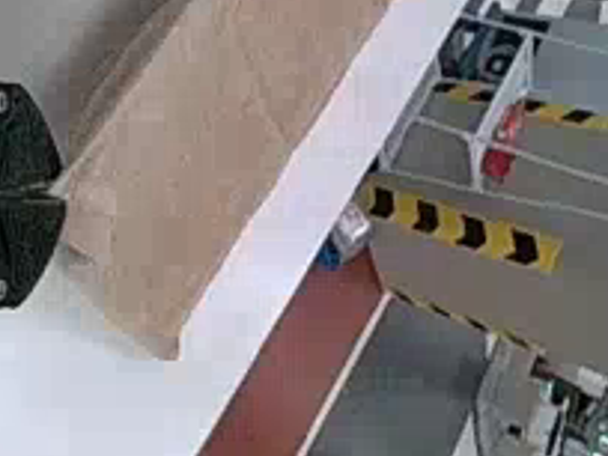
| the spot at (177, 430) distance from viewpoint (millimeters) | 526 |
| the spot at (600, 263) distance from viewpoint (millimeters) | 2203 |
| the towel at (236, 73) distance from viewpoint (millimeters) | 430 |
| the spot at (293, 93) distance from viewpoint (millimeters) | 500 |
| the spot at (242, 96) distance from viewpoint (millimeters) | 448 |
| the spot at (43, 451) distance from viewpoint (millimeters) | 403 |
